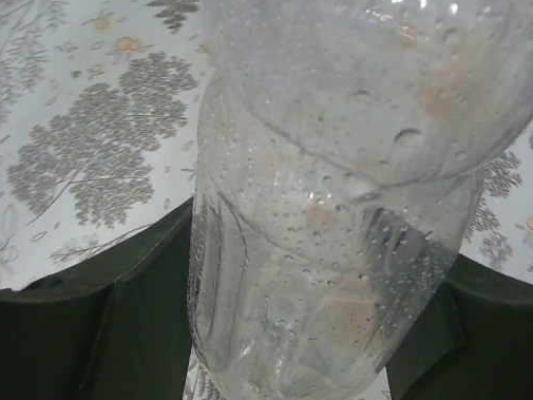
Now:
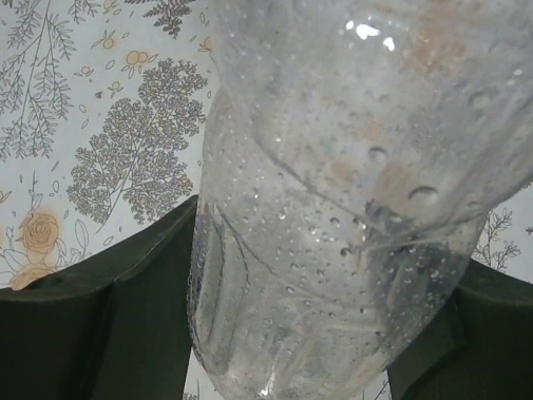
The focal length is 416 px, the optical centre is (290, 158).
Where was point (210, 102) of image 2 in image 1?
[198, 103]
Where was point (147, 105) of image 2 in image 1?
[125, 95]
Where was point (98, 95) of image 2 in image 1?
[75, 74]
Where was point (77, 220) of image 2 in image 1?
[9, 205]
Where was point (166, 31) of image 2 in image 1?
[166, 24]
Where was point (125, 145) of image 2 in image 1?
[89, 132]
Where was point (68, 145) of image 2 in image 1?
[25, 119]
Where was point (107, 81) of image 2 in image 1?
[88, 62]
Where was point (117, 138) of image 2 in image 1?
[82, 124]
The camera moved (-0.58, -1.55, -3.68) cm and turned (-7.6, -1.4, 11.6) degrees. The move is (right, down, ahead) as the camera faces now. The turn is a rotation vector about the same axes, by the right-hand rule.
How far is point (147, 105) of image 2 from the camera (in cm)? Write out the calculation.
Same point in image 1: (125, 95)
Lens distortion: small
Without the rotation = (125, 95) rotated by (7.6, 1.4, -11.6) degrees = (118, 73)
Parallax in y = 73 - 105 = -32 px
Pixels from centre = 73 - 158 = -85 px
Depth = (focal length * move down - pixels from centre * move ahead) / parallax = (416 * (-1.55) - (-85) * (-3.68)) / (-32) = (-644.8 - 312.8) / (-32) = -957.6 / (-32) = 29.9 cm
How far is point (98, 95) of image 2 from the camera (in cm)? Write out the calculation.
Same point in image 1: (75, 74)
Lens distortion: small
Without the rotation = (75, 74) rotated by (7.6, 1.4, -11.6) degrees = (63, 62)
Parallax in x = 63 - 98 = -35 px
Pixels from centre = 63 - 290 = -227 px
Depth = (focal length * move right - pixels from centre * move ahead) / parallax = (416 * (-0.58) - (-227) * (-3.68)) / (-35) = (-241.28 - 835.36) / (-35) = -1076.64 / (-35) = 30.8 cm
